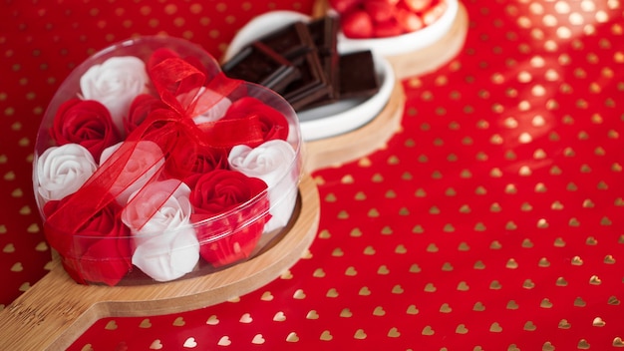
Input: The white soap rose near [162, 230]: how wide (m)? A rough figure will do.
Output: Approximately 0.04 meters.
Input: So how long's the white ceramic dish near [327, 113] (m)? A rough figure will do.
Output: Maybe 0.12 meters.
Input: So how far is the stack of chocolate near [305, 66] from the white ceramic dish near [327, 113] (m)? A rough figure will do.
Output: About 0.04 meters.
